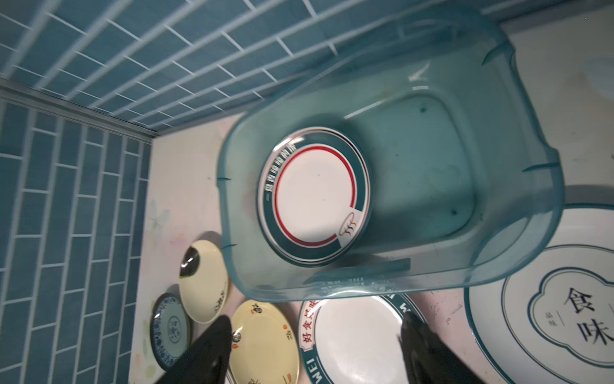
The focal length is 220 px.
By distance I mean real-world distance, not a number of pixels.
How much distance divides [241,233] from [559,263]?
1.192 ft

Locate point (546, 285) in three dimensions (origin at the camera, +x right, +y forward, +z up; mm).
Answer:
(231, 210, -79)

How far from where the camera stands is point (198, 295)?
44.2 centimetres

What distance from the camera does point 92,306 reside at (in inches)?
21.85

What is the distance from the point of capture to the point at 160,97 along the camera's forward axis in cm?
46.5

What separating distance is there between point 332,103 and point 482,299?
309 mm

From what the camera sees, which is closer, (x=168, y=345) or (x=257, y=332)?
(x=257, y=332)

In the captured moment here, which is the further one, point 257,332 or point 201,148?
point 201,148

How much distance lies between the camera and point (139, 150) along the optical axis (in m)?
0.641

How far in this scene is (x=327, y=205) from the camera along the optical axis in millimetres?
312

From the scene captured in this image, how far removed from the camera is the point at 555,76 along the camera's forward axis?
22.4cm

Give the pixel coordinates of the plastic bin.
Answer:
(518, 140)

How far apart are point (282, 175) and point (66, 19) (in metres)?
0.344

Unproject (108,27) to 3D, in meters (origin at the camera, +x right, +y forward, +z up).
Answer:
(-0.277, 0.297, 0.219)

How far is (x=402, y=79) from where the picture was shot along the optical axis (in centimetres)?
29.9

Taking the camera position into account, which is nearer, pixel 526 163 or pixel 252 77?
pixel 526 163

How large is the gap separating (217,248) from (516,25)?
1.771ft

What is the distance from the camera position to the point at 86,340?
0.545m
